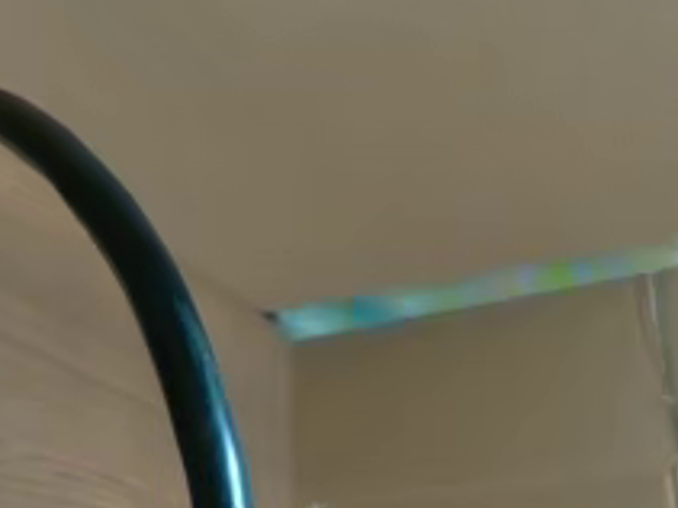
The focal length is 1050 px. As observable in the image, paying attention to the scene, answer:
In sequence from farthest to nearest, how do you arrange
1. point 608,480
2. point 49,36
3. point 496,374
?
point 496,374 → point 608,480 → point 49,36

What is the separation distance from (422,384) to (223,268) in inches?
10.96

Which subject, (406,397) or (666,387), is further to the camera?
(406,397)

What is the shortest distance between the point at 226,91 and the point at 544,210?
0.378m

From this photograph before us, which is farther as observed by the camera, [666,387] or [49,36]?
[666,387]

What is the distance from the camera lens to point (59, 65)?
0.808m

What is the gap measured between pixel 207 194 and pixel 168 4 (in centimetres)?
28.7

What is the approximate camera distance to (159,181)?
0.982m

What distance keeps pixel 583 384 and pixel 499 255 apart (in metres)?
0.169

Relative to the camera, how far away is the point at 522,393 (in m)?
1.197

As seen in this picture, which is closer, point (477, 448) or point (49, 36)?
point (49, 36)

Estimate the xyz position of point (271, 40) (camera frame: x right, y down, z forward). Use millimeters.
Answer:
(-53, -163, 797)

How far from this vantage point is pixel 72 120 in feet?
2.871

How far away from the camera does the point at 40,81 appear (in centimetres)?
82.4

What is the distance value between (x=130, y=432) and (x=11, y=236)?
8.84 inches

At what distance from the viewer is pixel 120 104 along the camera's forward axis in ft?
2.822

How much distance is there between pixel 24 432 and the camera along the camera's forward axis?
843 mm

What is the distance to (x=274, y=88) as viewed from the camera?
2.807 ft

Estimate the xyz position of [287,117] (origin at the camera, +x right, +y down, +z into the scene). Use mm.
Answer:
(-46, -116, 892)

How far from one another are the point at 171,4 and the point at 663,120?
0.441 meters

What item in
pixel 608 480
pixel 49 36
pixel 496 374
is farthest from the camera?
pixel 496 374

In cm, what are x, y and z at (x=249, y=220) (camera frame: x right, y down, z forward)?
(-9.4, -3.4, 106.3)

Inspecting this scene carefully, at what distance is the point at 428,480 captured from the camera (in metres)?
1.199
